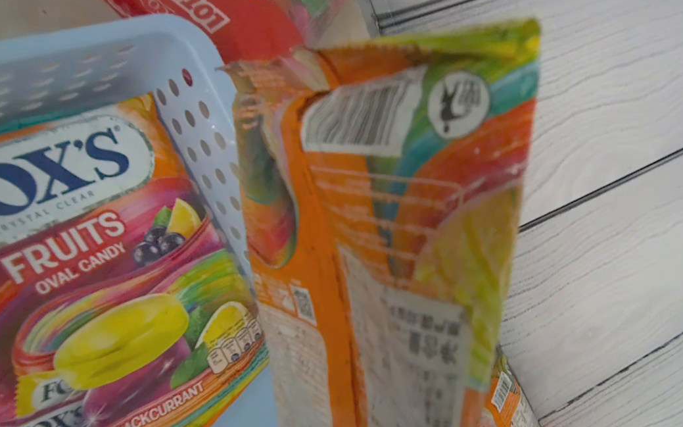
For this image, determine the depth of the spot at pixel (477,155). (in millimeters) 61 mm
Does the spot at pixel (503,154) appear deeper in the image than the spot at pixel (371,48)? Nope
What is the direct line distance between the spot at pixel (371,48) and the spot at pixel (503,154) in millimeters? 34 mm
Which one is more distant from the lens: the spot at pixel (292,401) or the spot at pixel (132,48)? The spot at pixel (132,48)
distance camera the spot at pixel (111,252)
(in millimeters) 223 mm
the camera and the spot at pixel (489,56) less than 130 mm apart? Yep
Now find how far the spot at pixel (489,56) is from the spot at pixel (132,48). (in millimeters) 186 mm
